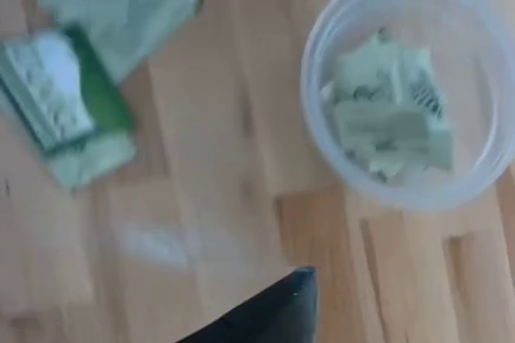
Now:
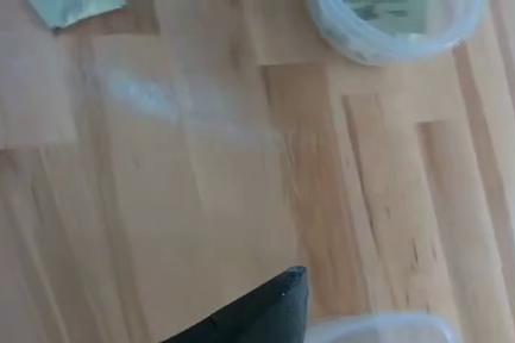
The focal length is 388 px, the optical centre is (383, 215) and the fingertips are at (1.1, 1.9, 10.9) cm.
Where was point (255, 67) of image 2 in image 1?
[269, 199]
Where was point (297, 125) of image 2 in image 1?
[312, 256]
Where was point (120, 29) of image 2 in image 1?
[133, 175]
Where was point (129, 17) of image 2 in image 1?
[141, 162]
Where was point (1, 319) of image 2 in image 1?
out of view
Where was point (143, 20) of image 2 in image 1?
[154, 164]
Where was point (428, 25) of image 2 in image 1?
[453, 160]
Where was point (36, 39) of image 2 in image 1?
[56, 201]
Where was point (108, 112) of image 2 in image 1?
[122, 265]
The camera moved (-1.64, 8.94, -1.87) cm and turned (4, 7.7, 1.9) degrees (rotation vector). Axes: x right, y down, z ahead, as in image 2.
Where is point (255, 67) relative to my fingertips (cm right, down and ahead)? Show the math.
Match in image 1: (269, 199)
Lens distortion: small
Corrected for the turn = (269, 199) rotated by (-4, -7.7, -1.9) degrees = (210, 231)
Shift in y = 231 - 67 = 164 px
Pixels from centre = 231 - 215 = 16 px
Depth = (focal length · move down - pixels from centre · move ahead) / shift = (388 · 8.94 - 16 · (-1.87)) / 164 = (3468.72 - (-29.92)) / 164 = 3498.64 / 164 = 21.3 cm
Right of the camera = (x - centre x) · depth / focal length = (255 - 383) · 21.3 / 388 = -7.0 cm
Down from the camera = (y - centre y) · depth / focal length = (67 - 215) · 21.3 / 388 = -8.1 cm
From the fingertips = (right, down, depth) - fingertips = (-7.0, -8.1, 21.3) - (1.1, 1.9, 10.9) = (-8.1, -10.0, 10.4) cm
Between the fingers? no
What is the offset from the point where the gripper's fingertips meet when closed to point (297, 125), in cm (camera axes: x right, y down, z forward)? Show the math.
Match in image 1: (312, 256)
Lens distortion: small
Corrected for the turn = (312, 256) rotated by (-4, -7.7, -1.9) degrees = (257, 289)
Shift in y = 289 - 125 = 164 px
Pixels from centre = 289 - 215 = 74 px
Depth = (focal length · move down - pixels from centre · move ahead) / shift = (388 · 8.94 - 74 · (-1.87)) / 164 = (3468.72 - (-138.38)) / 164 = 3607.1 / 164 = 22.0 cm
Right of the camera = (x - centre x) · depth / focal length = (297 - 383) · 22.0 / 388 = -4.9 cm
Down from the camera = (y - centre y) · depth / focal length = (125 - 215) · 22.0 / 388 = -5.1 cm
From the fingertips = (right, down, depth) - fingertips = (-4.9, -5.1, 22.0) - (1.1, 1.9, 10.9) = (-6.0, -7.0, 11.1) cm
Between the fingers? no
